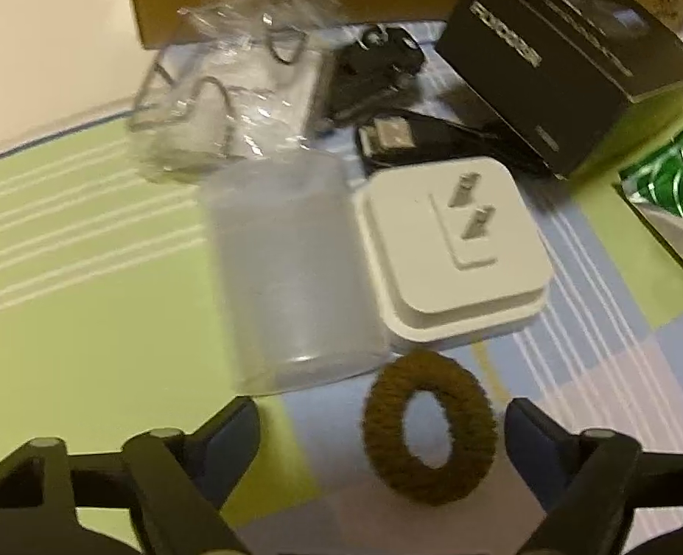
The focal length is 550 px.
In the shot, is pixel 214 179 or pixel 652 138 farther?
pixel 652 138

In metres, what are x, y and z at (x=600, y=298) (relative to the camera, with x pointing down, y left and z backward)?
(0.009, -0.104, -0.205)

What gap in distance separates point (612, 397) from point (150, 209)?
0.19 meters

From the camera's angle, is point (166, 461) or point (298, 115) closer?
point (166, 461)

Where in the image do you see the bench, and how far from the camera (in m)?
(32, 262), 0.188 m

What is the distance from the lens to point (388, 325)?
0.18m

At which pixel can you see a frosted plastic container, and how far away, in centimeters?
[292,270], 18.0 centimeters

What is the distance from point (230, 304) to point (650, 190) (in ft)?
0.61

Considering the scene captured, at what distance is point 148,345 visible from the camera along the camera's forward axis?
181 millimetres

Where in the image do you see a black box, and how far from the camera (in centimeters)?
(574, 64), 16.6 centimeters

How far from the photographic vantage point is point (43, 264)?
18.9 cm

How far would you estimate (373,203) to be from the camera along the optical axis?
0.594ft

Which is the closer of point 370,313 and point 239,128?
point 370,313

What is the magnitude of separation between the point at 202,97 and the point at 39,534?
0.560ft

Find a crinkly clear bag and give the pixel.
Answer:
(230,85)

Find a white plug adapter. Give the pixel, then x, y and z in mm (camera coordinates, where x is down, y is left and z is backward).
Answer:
(452, 258), at (-6, -35, -173)

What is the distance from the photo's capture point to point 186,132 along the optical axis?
0.20 m

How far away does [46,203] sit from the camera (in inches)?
7.84

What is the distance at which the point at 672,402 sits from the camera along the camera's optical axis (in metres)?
0.19

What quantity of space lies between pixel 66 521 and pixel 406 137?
6.68 inches

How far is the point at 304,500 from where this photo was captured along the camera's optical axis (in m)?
0.16

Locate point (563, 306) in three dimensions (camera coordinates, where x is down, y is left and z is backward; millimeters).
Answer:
(12, -86, -201)
